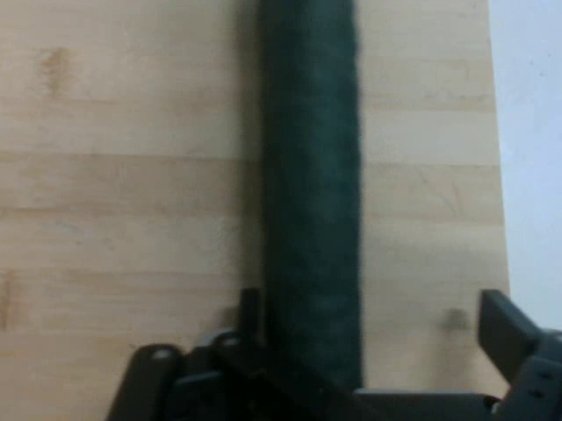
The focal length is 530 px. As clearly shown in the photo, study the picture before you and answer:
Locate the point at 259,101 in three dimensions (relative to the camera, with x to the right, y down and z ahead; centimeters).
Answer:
(-0.8, -4.2, 20.4)

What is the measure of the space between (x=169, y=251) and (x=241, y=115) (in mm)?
58

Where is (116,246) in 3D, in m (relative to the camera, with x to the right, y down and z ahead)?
(-0.060, 0.013, 0.192)

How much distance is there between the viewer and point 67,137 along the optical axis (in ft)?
0.656

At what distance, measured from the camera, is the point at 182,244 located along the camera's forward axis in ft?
0.633

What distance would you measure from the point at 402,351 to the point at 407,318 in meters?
0.011

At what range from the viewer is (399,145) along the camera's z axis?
203 mm

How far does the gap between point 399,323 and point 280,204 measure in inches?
2.52

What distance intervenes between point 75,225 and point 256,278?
68 millimetres

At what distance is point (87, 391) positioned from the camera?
182 mm

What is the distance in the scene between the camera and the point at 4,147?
0.651 ft

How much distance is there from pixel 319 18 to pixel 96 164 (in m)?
0.096

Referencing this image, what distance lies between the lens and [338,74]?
17.3cm

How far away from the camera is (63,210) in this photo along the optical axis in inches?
7.65

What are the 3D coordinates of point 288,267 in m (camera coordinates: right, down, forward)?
(0.002, 0.018, 0.164)

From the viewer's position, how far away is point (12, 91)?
0.666 ft

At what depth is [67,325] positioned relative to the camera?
0.186 meters

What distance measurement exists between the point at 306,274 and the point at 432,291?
57 mm
